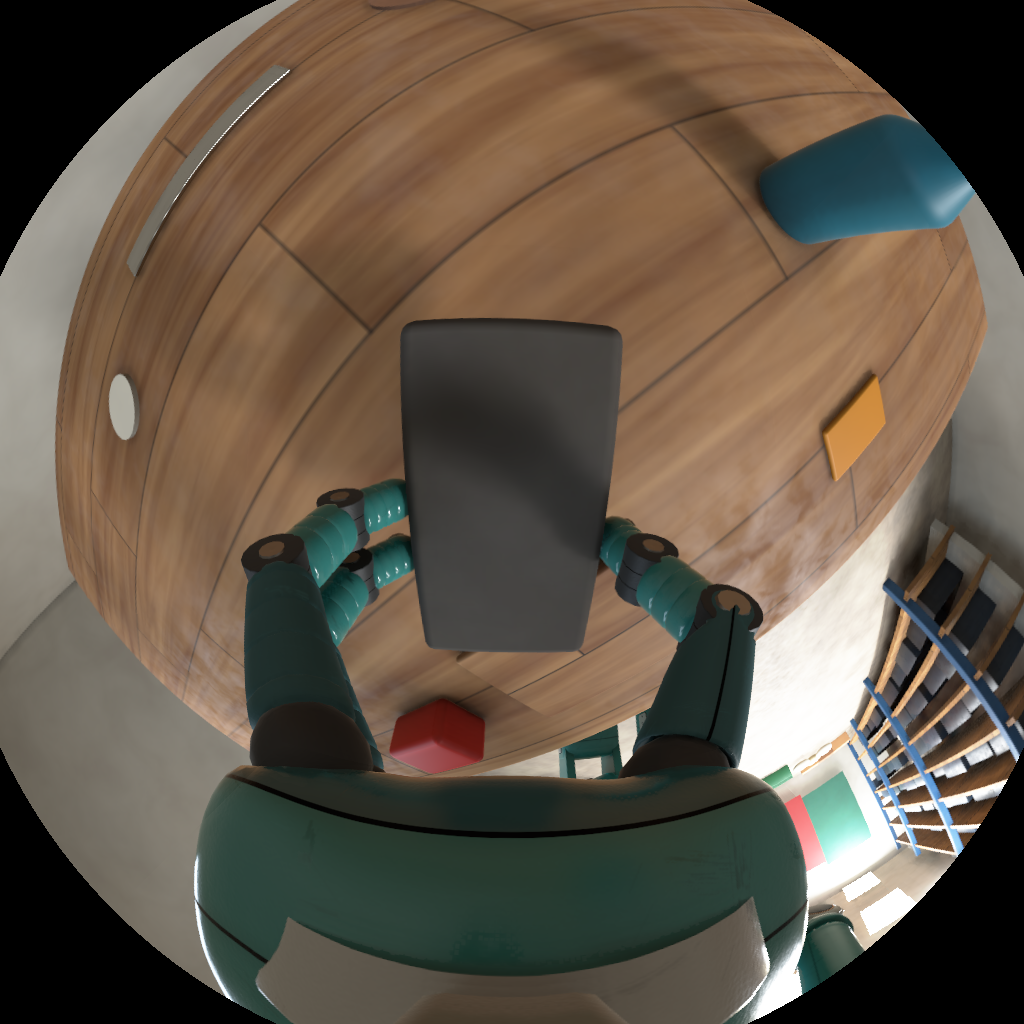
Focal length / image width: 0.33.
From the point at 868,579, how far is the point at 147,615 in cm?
298.6

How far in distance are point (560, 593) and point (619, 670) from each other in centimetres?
17.5

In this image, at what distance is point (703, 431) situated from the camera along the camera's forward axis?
0.569ft

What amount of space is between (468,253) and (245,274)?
0.464 feet

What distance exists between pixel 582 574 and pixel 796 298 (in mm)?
223

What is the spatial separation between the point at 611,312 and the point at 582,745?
648 millimetres

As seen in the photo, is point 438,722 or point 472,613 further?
point 438,722

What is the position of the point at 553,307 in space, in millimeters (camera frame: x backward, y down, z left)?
(-146, -101, -21)

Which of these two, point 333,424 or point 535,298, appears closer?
point 535,298

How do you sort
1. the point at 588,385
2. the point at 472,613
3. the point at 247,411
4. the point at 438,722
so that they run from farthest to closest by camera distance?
the point at 438,722
the point at 247,411
the point at 472,613
the point at 588,385

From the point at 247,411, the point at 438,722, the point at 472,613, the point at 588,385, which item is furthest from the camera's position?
the point at 438,722

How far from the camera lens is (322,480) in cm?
18.5

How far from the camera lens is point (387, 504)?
0.107 m

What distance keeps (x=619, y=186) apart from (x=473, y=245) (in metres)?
0.087

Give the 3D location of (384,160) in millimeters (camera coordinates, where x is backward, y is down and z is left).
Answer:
(-103, -190, 69)

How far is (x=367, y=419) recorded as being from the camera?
0.557 feet

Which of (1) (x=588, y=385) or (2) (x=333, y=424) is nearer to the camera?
(1) (x=588, y=385)

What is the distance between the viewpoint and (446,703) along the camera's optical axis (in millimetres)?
267

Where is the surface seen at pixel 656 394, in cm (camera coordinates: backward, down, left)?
(-16.5, -6.4, -7.8)

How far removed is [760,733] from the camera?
2.042 m

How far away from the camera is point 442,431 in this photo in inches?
3.97

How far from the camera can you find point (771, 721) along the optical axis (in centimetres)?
195.0

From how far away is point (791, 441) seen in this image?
6.83 inches
